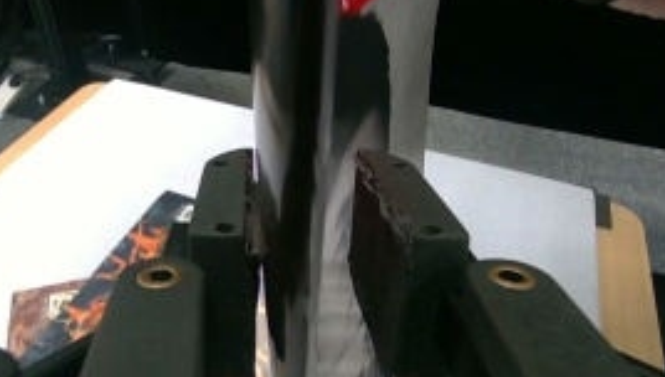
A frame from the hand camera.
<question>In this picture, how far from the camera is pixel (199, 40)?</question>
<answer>60.7 in</answer>
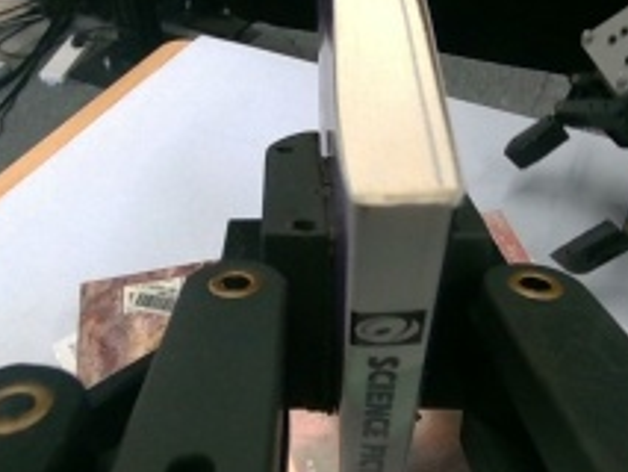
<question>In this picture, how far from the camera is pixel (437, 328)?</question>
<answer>3.4 in</answer>
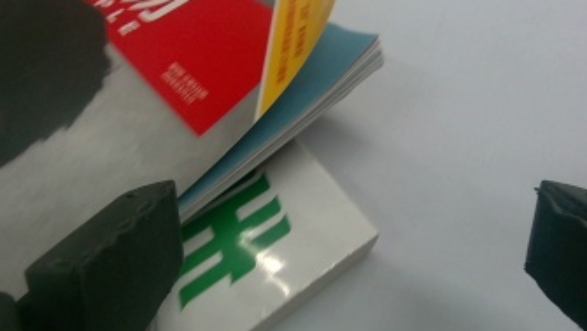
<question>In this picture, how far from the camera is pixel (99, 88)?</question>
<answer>5.3 in</answer>
